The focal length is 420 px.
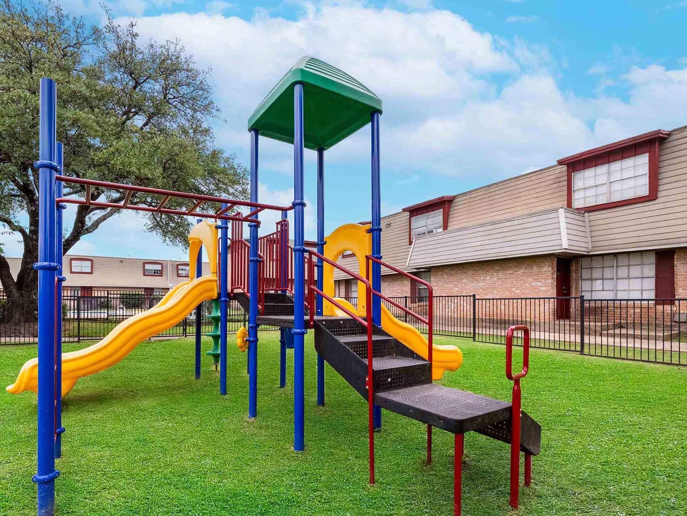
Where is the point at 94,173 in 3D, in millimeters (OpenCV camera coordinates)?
(-8036, -2727, 12794)

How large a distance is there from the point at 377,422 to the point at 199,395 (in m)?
2.80

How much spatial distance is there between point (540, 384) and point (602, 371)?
1766mm

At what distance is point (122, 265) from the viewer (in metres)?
36.3

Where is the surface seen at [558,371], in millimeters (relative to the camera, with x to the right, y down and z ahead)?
(3716, 2019, 7893)

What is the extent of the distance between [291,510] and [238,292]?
3.44 metres

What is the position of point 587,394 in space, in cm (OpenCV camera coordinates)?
(332, 191, 624)

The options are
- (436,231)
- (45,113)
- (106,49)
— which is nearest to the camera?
(45,113)

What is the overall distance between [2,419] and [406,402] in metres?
4.72

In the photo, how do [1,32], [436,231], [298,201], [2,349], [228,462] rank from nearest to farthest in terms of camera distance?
[228,462]
[298,201]
[2,349]
[1,32]
[436,231]

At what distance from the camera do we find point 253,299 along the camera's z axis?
5069 mm

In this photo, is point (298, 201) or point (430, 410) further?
point (298, 201)

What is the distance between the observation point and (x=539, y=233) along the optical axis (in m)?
14.8

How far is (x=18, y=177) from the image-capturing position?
1324 cm

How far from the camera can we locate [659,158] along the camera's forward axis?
13761 mm

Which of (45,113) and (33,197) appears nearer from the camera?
(45,113)

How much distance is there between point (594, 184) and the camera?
1497cm

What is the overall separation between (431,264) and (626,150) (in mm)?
7350

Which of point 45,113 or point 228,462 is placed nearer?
point 45,113

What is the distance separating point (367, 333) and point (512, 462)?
160 cm

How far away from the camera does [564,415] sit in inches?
207

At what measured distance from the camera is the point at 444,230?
19.1m

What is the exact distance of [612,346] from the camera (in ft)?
36.4
